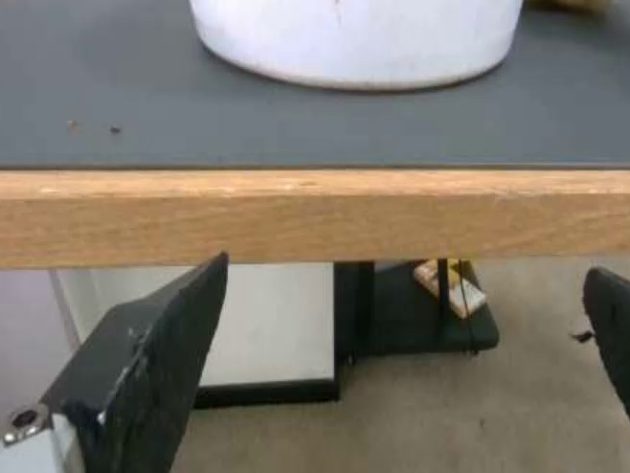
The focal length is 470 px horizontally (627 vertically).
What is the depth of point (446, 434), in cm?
106.2
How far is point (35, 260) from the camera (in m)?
0.174
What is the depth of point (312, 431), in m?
1.063
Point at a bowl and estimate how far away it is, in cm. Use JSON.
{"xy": [354, 5], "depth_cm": 20.4}
